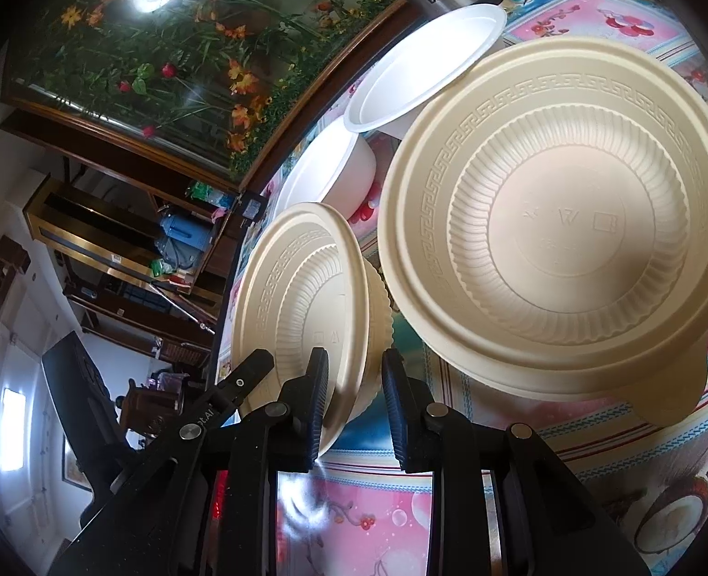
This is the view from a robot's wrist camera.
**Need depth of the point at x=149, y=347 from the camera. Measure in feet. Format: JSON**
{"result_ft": 12.6}

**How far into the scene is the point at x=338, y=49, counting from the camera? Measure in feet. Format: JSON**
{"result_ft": 2.7}

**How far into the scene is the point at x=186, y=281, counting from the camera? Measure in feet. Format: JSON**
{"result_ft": 6.0}

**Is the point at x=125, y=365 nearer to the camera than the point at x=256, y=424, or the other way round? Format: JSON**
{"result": "point at x=256, y=424"}

